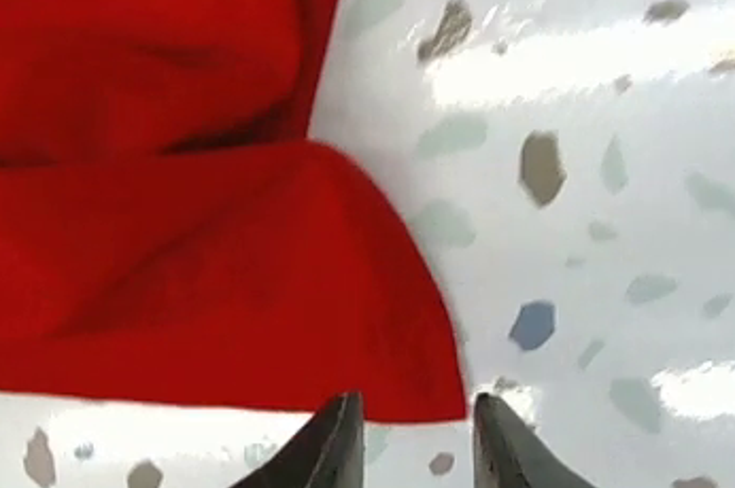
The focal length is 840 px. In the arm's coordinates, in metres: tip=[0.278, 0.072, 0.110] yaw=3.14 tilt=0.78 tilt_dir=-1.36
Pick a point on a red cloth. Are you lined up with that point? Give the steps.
Red cloth: pixel (30, 13)
Going straight down, the gripper lands at: (487, 332)
Error right in the image ≈ -0.141 m
Error up in the image ≈ 0.097 m
Image right, in the arm's axes = (cos(yaw), sin(yaw)) = (cos(3.14), sin(3.14)) = (-1.000, 0.002)
Image up, in the arm's axes = (-sin(yaw), cos(yaw)) = (-0.002, -1.000)
Move = error right × image right + error up × image up = -0.141 × (-1.000, 0.002) + 0.097 × (-0.002, -1.000) = (0.141, -0.097) m
Target = tip + move = (0.278, 0.072) + (0.141, -0.097) = (0.419, -0.025) m
Length of the move = √(0.141² + (-0.097)²) = 0.171 m
Lined up (within 0.02 m)? 0.171 ≥ 0.02, so no
